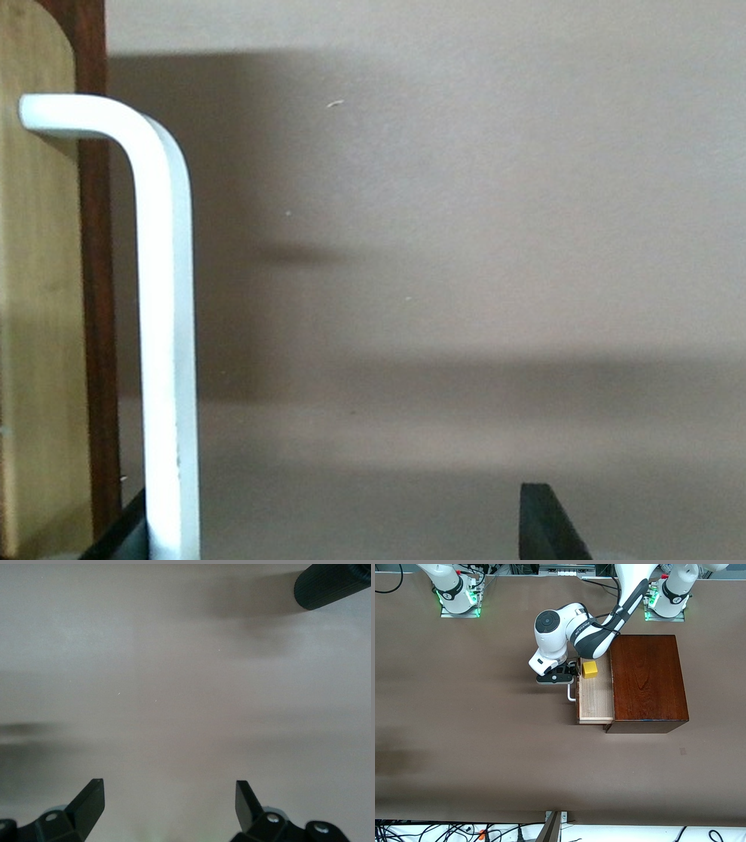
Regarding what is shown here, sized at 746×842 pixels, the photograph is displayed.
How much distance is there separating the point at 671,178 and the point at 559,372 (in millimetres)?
101

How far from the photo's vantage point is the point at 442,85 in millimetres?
260

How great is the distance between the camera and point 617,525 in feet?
0.886

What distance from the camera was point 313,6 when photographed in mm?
262

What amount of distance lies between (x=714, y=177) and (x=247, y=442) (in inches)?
9.85

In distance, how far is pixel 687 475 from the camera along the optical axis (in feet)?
0.869

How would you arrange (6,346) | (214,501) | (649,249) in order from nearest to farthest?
1. (6,346)
2. (649,249)
3. (214,501)

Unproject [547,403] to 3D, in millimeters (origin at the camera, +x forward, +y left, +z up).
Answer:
(268, -82, -58)

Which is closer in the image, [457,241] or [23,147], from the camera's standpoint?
[23,147]

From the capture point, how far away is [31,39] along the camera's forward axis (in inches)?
5.01

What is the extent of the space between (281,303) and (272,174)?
0.061 m

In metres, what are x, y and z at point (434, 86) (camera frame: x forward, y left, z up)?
(0.261, -0.028, 0.088)

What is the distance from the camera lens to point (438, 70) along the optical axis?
0.260 metres

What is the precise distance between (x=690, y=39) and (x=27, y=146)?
259 mm

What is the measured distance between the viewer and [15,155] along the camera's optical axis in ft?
0.408

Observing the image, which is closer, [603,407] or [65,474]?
[65,474]

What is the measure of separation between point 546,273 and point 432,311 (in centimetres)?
5.5

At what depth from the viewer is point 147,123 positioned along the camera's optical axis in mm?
116

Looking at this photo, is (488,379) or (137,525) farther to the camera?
(488,379)

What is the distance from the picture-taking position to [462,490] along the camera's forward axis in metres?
0.276

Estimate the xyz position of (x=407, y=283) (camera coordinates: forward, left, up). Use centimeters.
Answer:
(27.0, -1.7, -0.1)

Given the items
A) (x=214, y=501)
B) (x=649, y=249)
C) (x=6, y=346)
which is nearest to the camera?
(x=6, y=346)

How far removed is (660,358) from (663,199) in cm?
7.3
